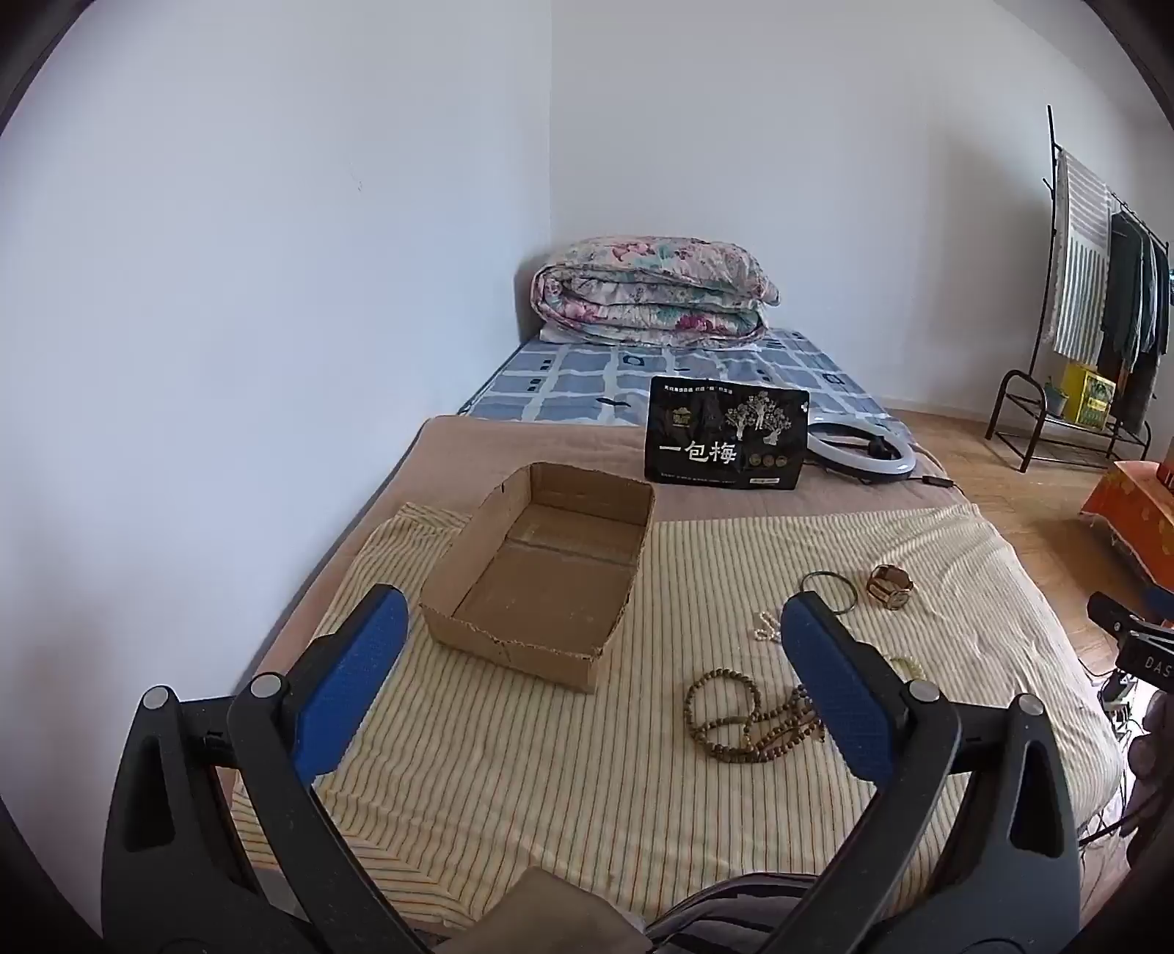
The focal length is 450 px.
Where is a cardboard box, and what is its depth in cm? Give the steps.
Position in the image: (532, 588)
Edges: (458, 535), (630, 592)
Size in the image = √((630 − 458)² + (592 − 535)²) = 181 px
Physical size ≈ 18.6 cm
Depth = focal length × physical size / size in the image = 450 × 18.6 / 181 = 46.2 cm
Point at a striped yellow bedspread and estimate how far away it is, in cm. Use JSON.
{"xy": [475, 773], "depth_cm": 28.3}
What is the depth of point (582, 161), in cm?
146.5
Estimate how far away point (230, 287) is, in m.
0.30
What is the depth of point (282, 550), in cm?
41.7
